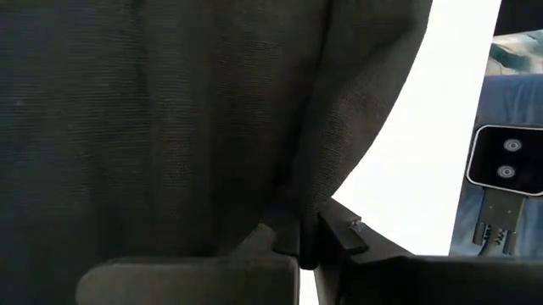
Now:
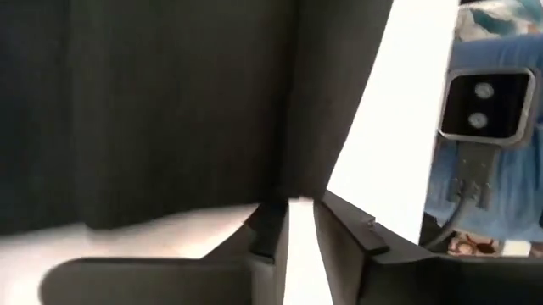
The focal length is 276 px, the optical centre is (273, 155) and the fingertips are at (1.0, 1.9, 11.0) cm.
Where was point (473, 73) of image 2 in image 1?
[499, 125]
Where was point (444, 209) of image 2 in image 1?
[469, 250]
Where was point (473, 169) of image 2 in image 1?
[500, 215]
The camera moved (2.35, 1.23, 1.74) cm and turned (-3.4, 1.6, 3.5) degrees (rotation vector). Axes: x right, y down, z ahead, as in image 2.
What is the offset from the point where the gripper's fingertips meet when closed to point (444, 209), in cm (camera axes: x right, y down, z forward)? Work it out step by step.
Same point in image 1: (469, 250)
Lens distortion: small, but the point shifts too little to triangulate reliably
Depth ≈ 19.0 cm
Right of the camera ≈ 11.9 cm
Down from the camera ≈ 3.8 cm
Offset = (right, down, depth) - fingertips = (11.9, 3.8, 19.0) - (1.0, 1.9, 11.0) = (10.9, 1.9, 8.0) cm
Between the fingers? no
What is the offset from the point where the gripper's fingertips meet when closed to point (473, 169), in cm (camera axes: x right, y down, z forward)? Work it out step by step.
Same point in image 1: (500, 215)
Lens distortion: small
With the camera's turn undone = (500, 215) rotated by (3.4, -1.6, -3.5) degrees = (488, 184)
Shift in x = 488 - 473 = 15 px
Pixels from centre = 488 - 273 = 215 px
Depth = (focal length × move right - pixels from centre × move ahead) / shift = (276 × 2.35 - 215 × 1.74) / 15 = (648.6 - 374.1) / 15 = 274.5 / 15 = 18.3 cm
Right of the camera ≈ 13.5 cm
Down from the camera ≈ 1.0 cm
Offset = (right, down, depth) - fingertips = (13.5, 1.0, 18.3) - (1.0, 1.9, 11.0) = (12.5, -0.9, 7.3) cm
Between the fingers? no
